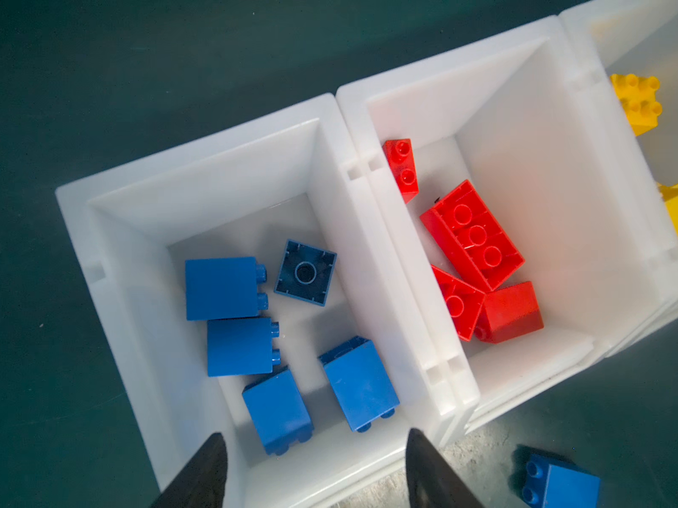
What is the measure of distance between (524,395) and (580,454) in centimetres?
10.3

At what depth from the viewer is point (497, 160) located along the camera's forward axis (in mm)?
200

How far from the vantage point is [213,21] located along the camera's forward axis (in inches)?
8.15

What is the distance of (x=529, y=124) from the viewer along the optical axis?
6.83 inches

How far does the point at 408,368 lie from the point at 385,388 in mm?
38

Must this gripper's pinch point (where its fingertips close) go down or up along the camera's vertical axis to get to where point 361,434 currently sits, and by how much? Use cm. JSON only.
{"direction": "down", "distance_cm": 4.5}

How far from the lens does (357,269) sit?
15.1 centimetres

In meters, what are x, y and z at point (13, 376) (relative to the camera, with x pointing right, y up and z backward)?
(-0.202, -0.071, -0.156)

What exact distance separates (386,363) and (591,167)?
13.8cm

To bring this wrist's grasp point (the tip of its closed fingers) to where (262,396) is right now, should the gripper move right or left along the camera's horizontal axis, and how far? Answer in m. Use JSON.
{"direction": "left", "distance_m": 0.038}

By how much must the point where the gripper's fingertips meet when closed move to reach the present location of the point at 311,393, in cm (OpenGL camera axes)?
(-1.0, -3.2, -9.5)

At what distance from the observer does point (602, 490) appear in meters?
0.219

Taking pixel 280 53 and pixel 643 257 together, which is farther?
pixel 280 53

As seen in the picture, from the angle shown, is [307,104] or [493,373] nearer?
[307,104]

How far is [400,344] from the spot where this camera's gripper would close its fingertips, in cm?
5.7

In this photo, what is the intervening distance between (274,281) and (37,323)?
0.495ft

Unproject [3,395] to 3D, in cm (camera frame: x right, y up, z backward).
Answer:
(-20.6, -8.1, -15.3)

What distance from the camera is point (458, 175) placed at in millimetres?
224

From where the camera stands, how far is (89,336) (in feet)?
0.546

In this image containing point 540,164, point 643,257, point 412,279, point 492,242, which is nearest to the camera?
point 412,279

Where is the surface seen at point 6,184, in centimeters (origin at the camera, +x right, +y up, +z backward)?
(-21.5, 4.3, -16.8)

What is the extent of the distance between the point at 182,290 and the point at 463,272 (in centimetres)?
18.9

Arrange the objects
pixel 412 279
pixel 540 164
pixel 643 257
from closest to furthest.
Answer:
pixel 412 279
pixel 643 257
pixel 540 164

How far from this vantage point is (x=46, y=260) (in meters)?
0.167

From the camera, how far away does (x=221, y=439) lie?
0.083m

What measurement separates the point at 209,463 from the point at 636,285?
0.205 meters

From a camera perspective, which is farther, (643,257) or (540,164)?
(540,164)
